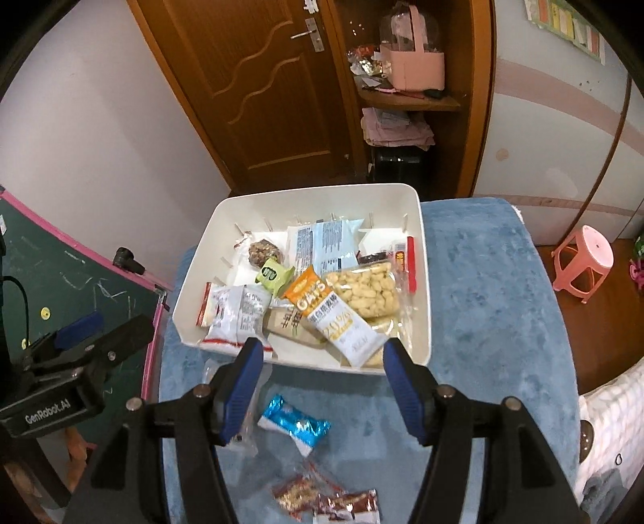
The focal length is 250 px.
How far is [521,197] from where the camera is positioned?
2.339 feet

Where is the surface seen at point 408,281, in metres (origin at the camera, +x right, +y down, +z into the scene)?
(0.108, 0.005, 0.296)

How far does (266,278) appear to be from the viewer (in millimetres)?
349

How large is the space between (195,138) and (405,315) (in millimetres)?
1474

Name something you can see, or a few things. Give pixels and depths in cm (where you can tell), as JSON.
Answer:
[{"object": "orange oat bar", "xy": [334, 310], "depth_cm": 26.7}, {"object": "pink stool", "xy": [584, 262]}, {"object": "blue cloth", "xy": [491, 306], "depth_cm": 28.3}, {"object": "white bin", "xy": [425, 282], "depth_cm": 23.9}, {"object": "blue foil packet", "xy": [294, 423], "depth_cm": 25.2}, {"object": "red-brown packet", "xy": [326, 500]}]

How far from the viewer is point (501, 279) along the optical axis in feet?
0.971

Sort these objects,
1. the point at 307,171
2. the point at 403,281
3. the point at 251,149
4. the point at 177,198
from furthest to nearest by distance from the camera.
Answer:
the point at 307,171, the point at 251,149, the point at 177,198, the point at 403,281

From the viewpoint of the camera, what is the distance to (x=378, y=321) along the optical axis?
0.925 feet

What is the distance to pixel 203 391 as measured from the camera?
0.246 ft

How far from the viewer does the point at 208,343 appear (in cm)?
27.0

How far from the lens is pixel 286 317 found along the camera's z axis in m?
0.332

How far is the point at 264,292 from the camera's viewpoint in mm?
344

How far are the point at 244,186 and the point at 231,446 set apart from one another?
163.0 cm

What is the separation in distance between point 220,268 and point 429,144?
92.4 centimetres

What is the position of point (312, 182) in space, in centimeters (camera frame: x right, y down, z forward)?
(-6.2, -61.5, 152.4)

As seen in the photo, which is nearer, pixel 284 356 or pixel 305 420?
pixel 305 420

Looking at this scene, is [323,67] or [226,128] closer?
[323,67]

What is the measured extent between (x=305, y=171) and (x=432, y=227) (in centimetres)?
127.8
